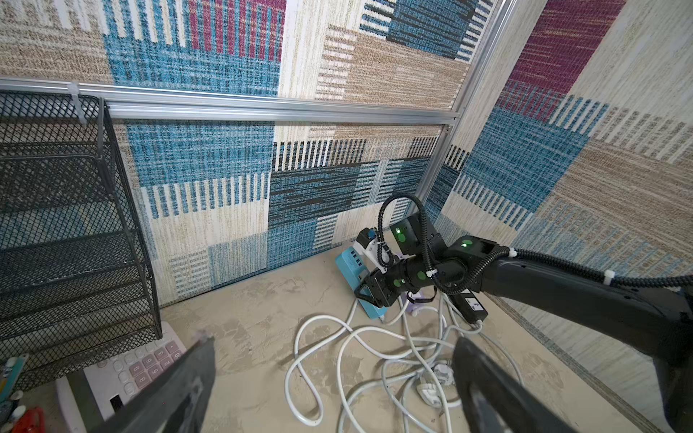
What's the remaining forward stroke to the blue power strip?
0.368 m.
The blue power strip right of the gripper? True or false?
True.
